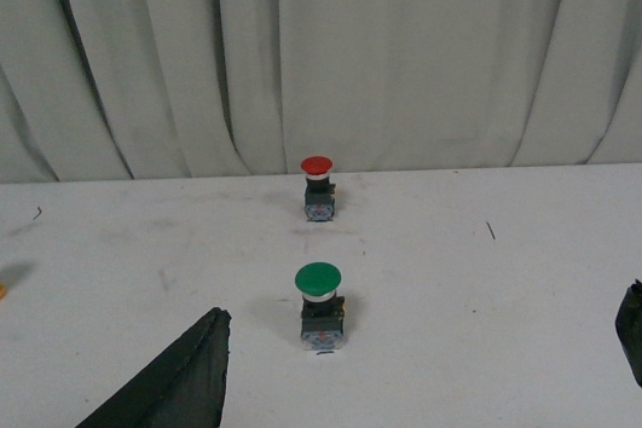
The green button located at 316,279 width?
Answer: The green button located at 316,279: about 3.7 cm.
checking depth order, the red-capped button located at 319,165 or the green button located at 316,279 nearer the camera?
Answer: Closer: the green button
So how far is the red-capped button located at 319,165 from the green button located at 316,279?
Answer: My estimate is 21.3 cm.
